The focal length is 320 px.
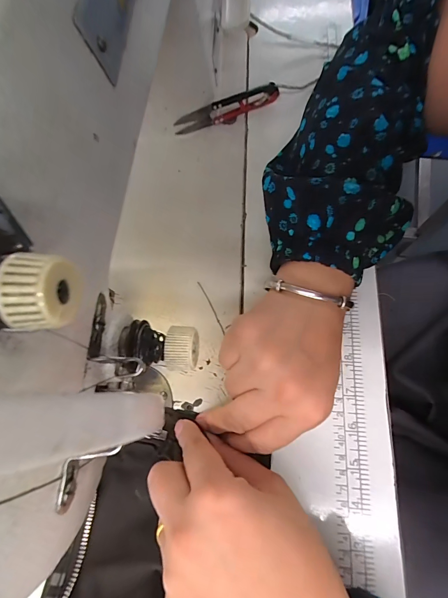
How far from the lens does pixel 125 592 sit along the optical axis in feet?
0.681

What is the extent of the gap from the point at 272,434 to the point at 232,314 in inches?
4.13

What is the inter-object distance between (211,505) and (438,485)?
0.287 m

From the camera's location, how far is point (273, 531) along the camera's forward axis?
0.164 meters

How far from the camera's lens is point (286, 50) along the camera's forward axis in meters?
0.353

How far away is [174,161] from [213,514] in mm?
291

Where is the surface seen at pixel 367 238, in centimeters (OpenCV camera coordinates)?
(10.0, -4.2, 22.6)

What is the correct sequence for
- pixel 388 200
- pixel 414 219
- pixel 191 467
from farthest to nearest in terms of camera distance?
pixel 414 219 > pixel 388 200 > pixel 191 467

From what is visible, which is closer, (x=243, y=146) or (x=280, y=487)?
(x=280, y=487)

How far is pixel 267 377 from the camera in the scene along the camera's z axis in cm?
18.6

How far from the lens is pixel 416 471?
33.7 cm

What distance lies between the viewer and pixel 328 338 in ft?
0.682

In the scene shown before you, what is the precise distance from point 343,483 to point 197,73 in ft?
1.129

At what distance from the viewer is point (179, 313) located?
0.920ft

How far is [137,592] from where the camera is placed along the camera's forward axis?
0.208 metres

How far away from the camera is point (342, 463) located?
238 millimetres

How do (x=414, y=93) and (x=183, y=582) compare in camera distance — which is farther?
(x=414, y=93)

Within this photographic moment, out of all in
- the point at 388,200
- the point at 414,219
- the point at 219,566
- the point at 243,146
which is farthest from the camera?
the point at 414,219

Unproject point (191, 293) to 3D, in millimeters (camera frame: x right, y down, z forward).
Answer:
(-29, -5, 284)

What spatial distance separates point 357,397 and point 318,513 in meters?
0.087

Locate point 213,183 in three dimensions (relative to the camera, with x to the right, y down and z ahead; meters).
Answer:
(-0.011, -0.114, 0.317)

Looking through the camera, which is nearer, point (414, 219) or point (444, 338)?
point (444, 338)

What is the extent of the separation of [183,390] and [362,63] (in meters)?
0.282
